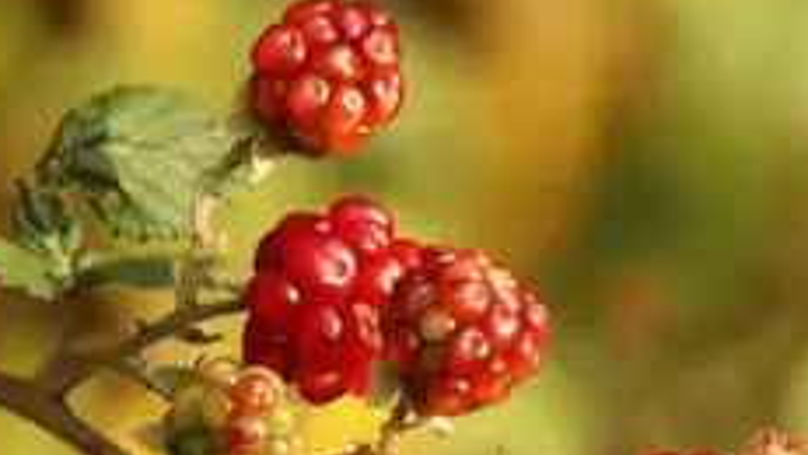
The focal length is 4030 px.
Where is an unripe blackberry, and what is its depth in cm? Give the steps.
Position in the image: (323, 295)
Endpoints: (295, 386), (362, 197)
Apparent span = √((362 − 295)² + (386 − 197)²) = 201 px
Physical span ≈ 1.5 cm
Depth = focal length × physical span ÷ apparent span = 4030 × 1.5 ÷ 201 = 30.1 cm
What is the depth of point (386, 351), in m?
0.305
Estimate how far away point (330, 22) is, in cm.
31.2
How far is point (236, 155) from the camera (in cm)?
31.9
